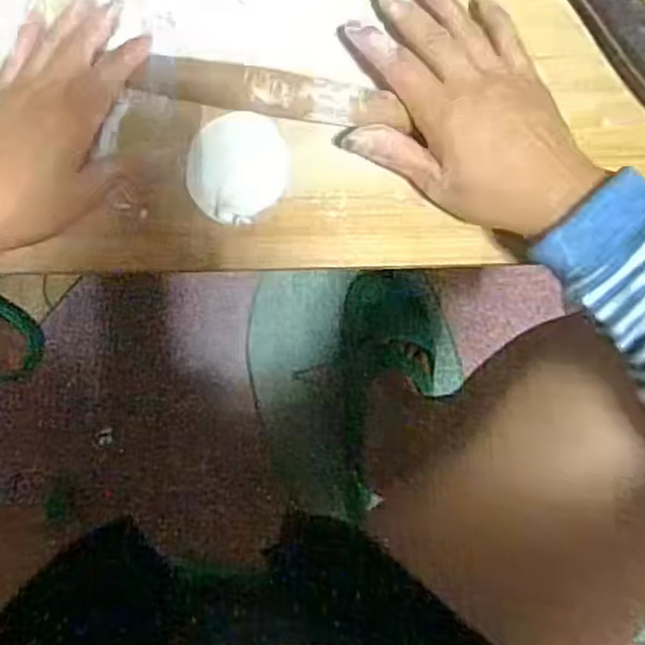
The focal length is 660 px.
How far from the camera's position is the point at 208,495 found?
2.901ft

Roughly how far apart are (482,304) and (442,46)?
61.1 centimetres

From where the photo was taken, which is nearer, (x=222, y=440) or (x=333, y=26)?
(x=333, y=26)

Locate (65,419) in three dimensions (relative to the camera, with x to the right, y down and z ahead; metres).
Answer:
(-0.336, 0.126, 0.837)

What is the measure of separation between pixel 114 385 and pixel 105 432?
59mm

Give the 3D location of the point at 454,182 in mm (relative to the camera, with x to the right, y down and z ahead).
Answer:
(70, -80, 380)

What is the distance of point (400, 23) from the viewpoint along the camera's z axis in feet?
1.267

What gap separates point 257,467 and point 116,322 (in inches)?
10.20

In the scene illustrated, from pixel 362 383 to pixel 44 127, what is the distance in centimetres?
63.7

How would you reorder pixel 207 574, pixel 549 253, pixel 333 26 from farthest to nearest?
pixel 207 574, pixel 333 26, pixel 549 253

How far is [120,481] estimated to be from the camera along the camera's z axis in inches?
33.83

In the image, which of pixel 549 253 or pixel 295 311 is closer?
pixel 549 253

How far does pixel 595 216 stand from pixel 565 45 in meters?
0.140

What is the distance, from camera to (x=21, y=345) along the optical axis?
2.623ft

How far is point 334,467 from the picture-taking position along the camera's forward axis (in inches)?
35.22

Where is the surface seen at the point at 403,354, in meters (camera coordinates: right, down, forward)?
(0.090, 0.033, 0.883)

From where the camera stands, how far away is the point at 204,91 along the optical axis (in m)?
0.365

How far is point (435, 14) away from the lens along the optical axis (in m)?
0.388

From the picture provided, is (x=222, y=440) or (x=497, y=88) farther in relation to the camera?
(x=222, y=440)

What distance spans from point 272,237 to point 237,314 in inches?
19.58

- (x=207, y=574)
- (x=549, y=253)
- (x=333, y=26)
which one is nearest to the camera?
(x=549, y=253)

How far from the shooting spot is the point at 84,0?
340mm

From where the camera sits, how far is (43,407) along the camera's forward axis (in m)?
0.822
